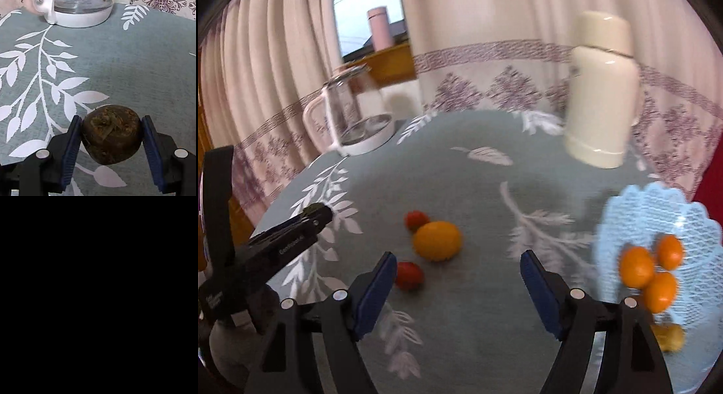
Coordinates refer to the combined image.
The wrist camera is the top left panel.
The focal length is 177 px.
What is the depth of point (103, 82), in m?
0.220
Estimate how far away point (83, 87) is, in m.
0.209
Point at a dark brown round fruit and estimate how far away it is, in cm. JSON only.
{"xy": [112, 134], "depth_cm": 10.2}
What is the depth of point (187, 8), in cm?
46.7
